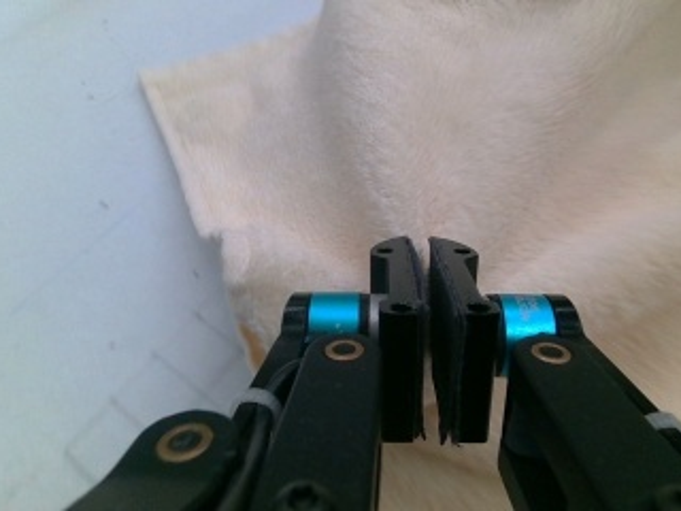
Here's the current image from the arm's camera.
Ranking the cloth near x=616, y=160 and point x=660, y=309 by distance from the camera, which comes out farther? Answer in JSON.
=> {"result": "cloth near x=616, y=160"}
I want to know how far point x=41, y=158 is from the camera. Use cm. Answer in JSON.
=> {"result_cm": 21.9}
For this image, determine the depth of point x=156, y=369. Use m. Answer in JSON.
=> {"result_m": 0.167}
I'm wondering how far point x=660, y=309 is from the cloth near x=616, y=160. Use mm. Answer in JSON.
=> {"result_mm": 67}
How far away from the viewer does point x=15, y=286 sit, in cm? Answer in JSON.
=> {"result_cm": 18.6}
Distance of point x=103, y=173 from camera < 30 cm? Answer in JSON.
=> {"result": true}
